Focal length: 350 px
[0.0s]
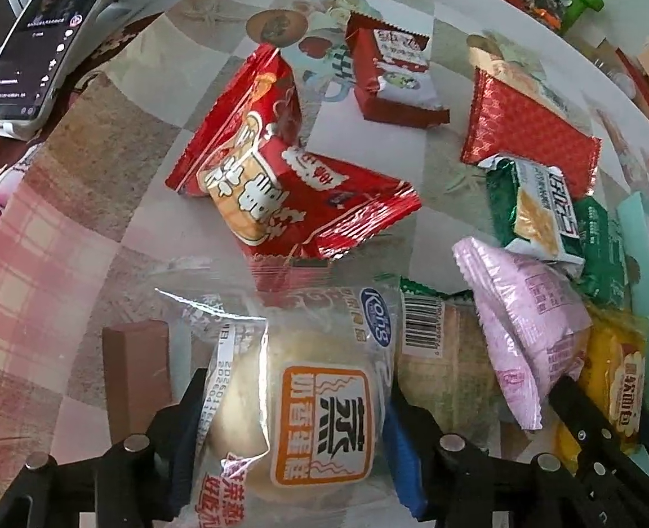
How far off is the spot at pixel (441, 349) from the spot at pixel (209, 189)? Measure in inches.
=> 3.8
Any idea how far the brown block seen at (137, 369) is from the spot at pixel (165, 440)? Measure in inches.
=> 2.3
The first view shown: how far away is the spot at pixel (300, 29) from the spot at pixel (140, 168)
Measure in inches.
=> 5.9
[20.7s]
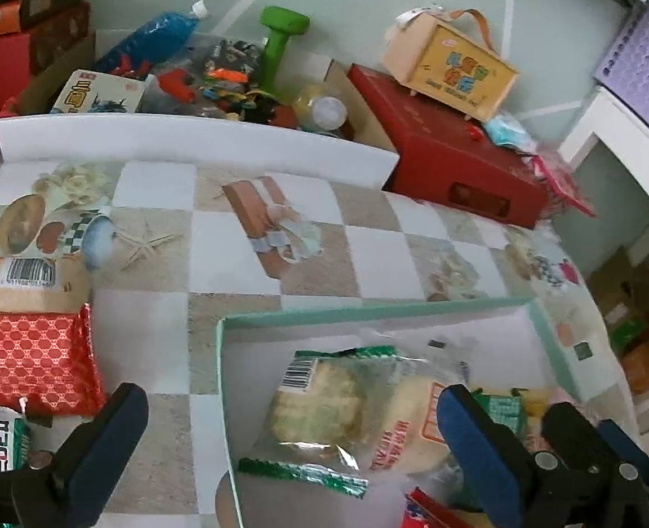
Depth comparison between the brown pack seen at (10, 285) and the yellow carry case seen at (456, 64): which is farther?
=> yellow carry case
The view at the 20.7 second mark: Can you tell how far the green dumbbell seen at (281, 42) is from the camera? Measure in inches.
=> 17.8
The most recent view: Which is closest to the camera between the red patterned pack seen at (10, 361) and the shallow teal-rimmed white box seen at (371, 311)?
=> red patterned pack
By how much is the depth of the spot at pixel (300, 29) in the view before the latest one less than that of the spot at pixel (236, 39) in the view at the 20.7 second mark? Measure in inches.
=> 10.6
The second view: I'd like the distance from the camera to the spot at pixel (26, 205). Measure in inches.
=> 7.3
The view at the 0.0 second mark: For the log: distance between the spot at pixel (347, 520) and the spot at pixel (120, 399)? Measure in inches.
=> 4.2
